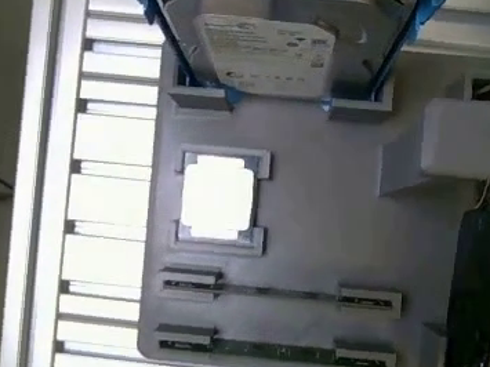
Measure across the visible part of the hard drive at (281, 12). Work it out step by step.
Actual size ≈ 11.1 cm
Edges: (139, 0), (421, 24)
Size in the image = √((421 − 139)² + (24 − 0)²) = 283 px
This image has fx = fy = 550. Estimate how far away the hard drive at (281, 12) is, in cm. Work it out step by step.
Depth = focal length × actual size ÷ size in the image = 550 × 11.1 ÷ 283 = 21.6 cm
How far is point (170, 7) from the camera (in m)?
0.22
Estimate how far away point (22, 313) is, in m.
0.36
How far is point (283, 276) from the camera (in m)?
0.34
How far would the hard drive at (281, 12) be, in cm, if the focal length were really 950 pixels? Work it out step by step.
Depth = focal length × actual size ÷ size in the image = 950 × 11.1 ÷ 283 = 37.3 cm
